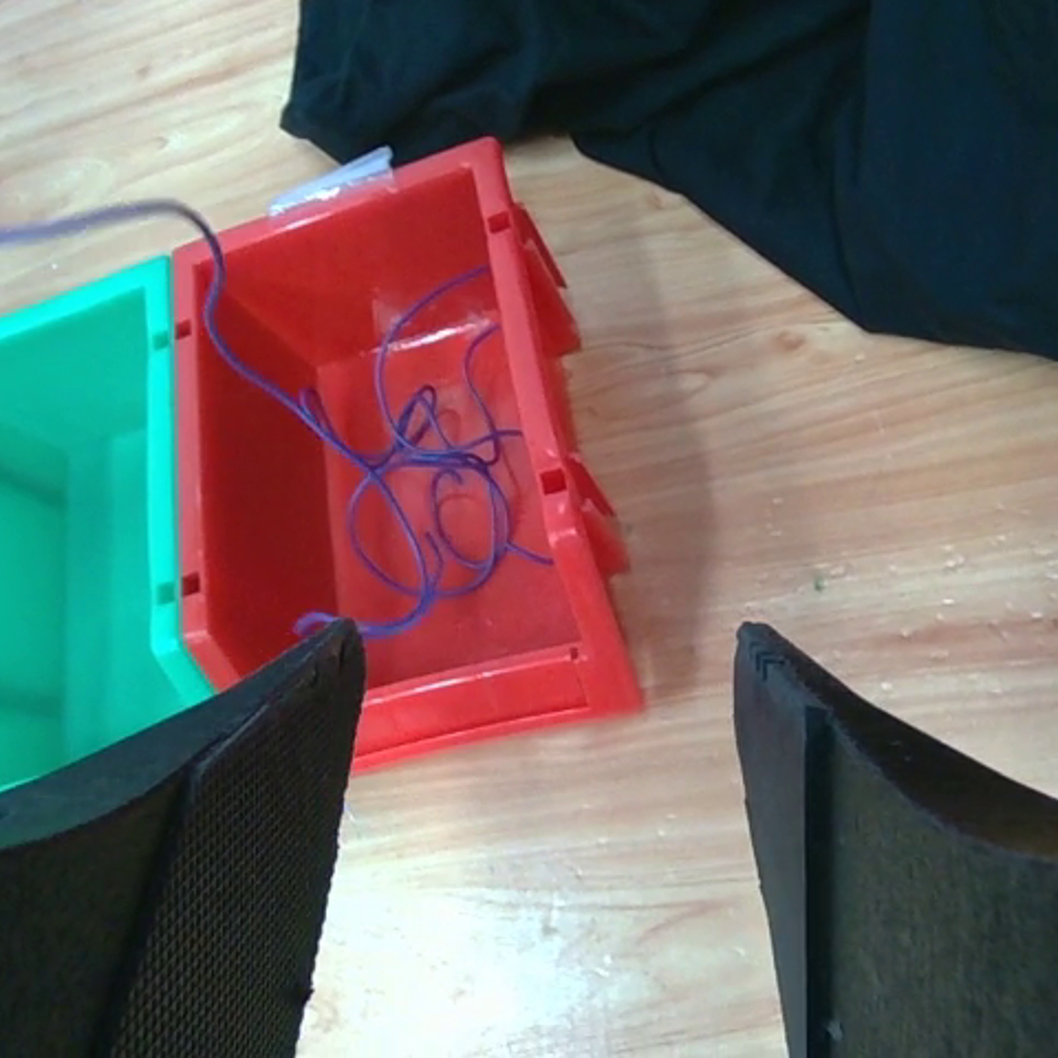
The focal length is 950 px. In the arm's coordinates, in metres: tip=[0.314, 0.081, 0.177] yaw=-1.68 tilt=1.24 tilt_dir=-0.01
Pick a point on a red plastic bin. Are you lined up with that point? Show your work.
Red plastic bin: pixel (510, 662)
Going straight down, the gripper lands at: (714, 764)
Offset right in the picture ~ -0.053 m
Offset up in the picture ~ 0.026 m
Picture right, in the arm's axes = (cos(yaw), sin(yaw)) = (cos(-1.68), sin(-1.68)) = (-0.109, -0.994)
Picture up, in the arm's axes = (-sin(yaw), cos(yaw)) = (0.994, -0.109)
Move = offset right * picture right + offset up * picture up = -0.053 * (-0.109, -0.994) + 0.026 * (0.994, -0.109) = (0.032, 0.050) m
Goal = tip + move = (0.314, 0.081) + (0.032, 0.050) = (0.346, 0.131) m
Distance to move = sqrt(0.032**2 + 0.050**2) = 0.059 m
Lined up (within 0.02 m)? 0.059 >= 0.02, so no
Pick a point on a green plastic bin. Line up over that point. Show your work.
Green plastic bin: pixel (23, 666)
Going straight down, the gripper lands at: (714, 764)
Offset right in the picture ~ -0.256 m
Offset up in the picture ~ 0.040 m
Picture right, in the arm's axes = (cos(yaw), sin(yaw)) = (cos(-1.68), sin(-1.68)) = (-0.109, -0.994)
Picture up, in the arm's axes = (-sin(yaw), cos(yaw)) = (0.994, -0.109)
Move = offset right * picture right + offset up * picture up = -0.256 * (-0.109, -0.994) + 0.040 * (0.994, -0.109) = (0.068, 0.250) m
Goal = tip + move = (0.314, 0.081) + (0.068, 0.250) = (0.382, 0.331) m
Distance to move = sqrt(0.068**2 + 0.250**2) = 0.259 m
Lined up to begin with (within 0.02 m)? 0.259 >= 0.02, so no
